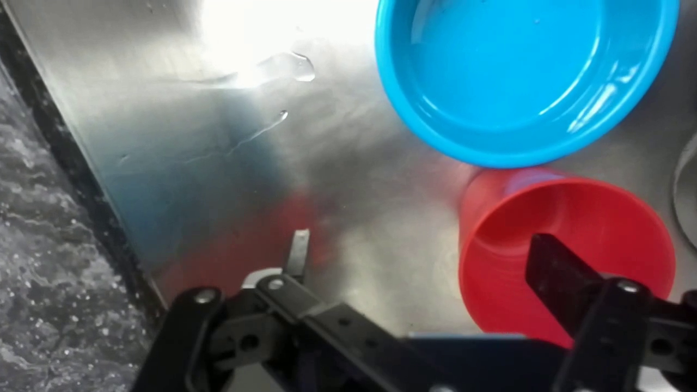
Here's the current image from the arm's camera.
| the point at x=471, y=95 distance from lens (centimeters) | 20.6 |
| depth to the red cup near x=500, y=288 (centimeters) | 20.4 |
| the red cup near x=500, y=288 distance from the blue dish near x=506, y=81 (centimeters) | 10.6 |
| viewer distance to the point at x=591, y=55 (centimeters) | 19.2 |
| the point at x=377, y=76 distance from lens (centimeters) | 21.5 |
| farther from lens, the point at x=618, y=22 or the point at x=517, y=113 | point at x=517, y=113 |
